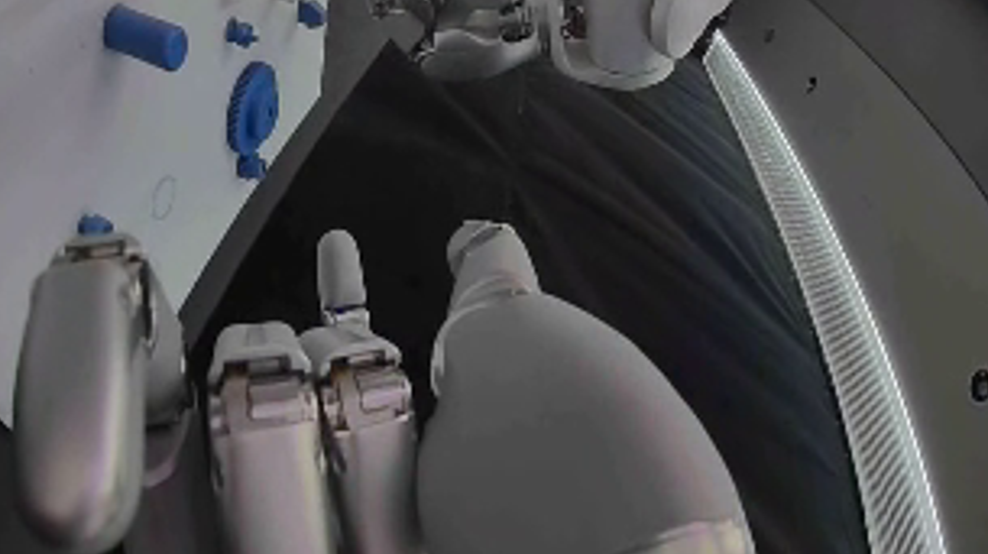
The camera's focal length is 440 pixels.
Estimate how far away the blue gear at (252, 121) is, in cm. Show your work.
Physical size ~ 7.3 cm
Edges: (252, 63), (252, 179)
Size in pixels = 179 - 63 = 116 px
Distance from the camera = focal length * physical size / size in pixels = 440 * 7.3 / 116 = 27.7 cm
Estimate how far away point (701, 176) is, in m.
1.579
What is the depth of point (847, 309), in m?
1.177
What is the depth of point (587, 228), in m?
1.074
